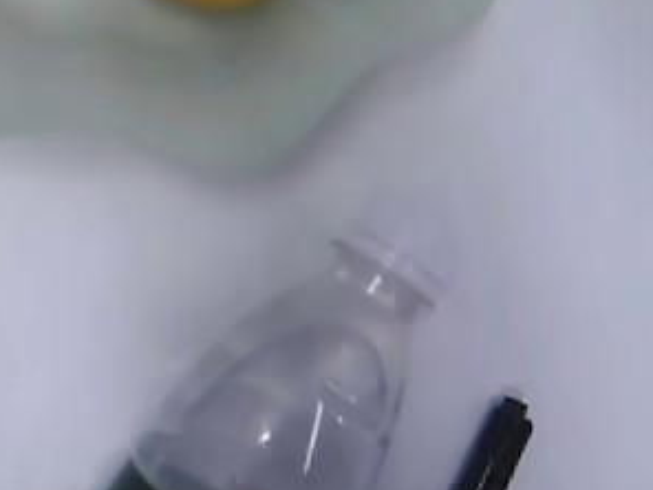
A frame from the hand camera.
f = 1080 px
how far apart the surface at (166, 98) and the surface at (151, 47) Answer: approx 13 millimeters
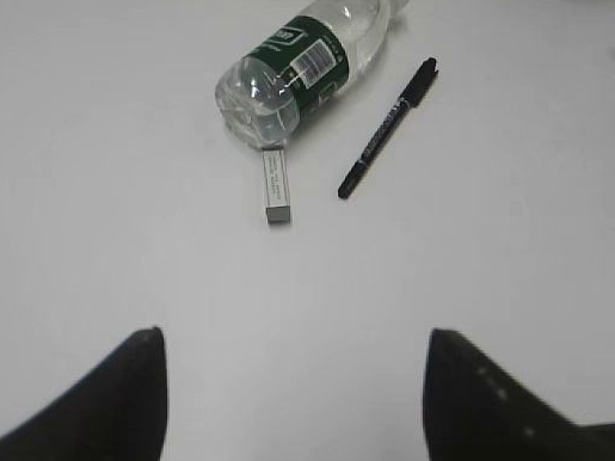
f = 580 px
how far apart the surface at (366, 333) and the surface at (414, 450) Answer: approx 65 millimeters
